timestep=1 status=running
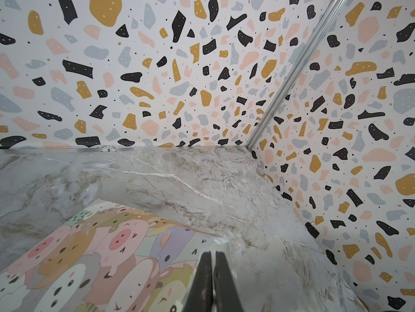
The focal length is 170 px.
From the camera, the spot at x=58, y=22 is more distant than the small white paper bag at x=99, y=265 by six inches.
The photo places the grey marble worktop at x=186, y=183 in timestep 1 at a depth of twenty-two inches.
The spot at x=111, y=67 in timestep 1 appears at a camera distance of seventeen inches.
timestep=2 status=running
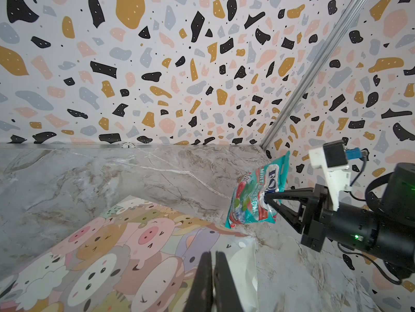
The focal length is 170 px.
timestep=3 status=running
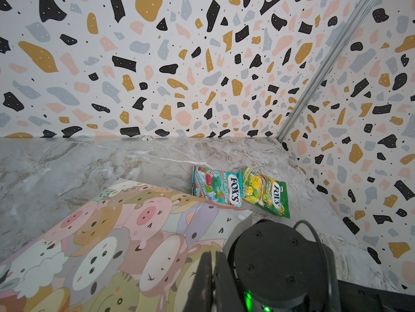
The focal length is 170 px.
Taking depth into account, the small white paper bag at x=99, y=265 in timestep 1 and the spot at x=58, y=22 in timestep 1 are sixteen inches apart.
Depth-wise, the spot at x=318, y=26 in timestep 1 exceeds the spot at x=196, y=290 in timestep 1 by twenty-one inches.
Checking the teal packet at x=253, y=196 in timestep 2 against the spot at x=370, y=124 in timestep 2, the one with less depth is the teal packet at x=253, y=196 in timestep 2.
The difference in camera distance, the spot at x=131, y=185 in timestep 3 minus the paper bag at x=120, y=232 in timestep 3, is four inches.
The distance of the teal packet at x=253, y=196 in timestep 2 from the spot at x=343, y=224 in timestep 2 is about six inches.
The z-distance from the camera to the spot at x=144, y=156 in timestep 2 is twenty-two inches.
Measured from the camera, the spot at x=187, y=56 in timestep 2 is nineteen inches away.
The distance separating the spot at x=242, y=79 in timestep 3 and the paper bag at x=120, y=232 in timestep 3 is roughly twenty-one inches.
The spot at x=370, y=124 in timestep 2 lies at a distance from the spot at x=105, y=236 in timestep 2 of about twenty-nine inches.
